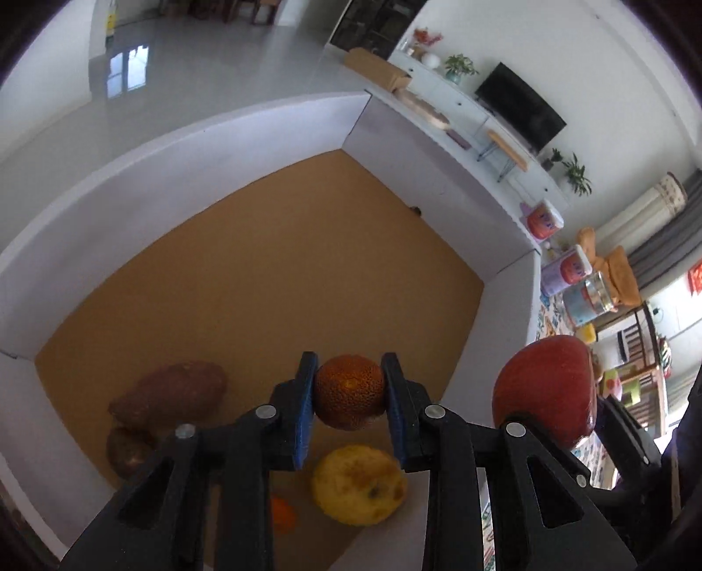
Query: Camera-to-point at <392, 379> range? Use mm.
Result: 94 mm.
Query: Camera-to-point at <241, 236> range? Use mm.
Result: 225 mm.
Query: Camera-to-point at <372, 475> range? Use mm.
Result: 136 mm.
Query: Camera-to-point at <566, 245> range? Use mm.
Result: 2179 mm.
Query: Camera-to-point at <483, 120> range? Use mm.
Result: 1989 mm.
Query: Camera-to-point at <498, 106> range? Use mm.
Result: 1899 mm.
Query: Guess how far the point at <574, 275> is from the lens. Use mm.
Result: 381 mm.
